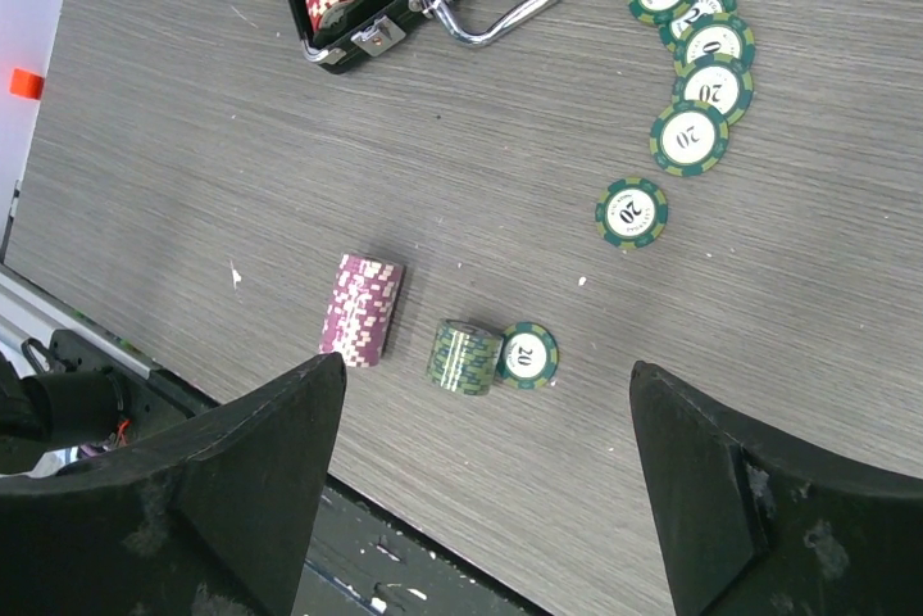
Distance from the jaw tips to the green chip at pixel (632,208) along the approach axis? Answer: 6.2 inches
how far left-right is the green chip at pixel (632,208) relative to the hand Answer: right 3.1 inches
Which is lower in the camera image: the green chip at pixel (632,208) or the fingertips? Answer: the fingertips
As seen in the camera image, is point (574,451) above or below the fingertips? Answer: below
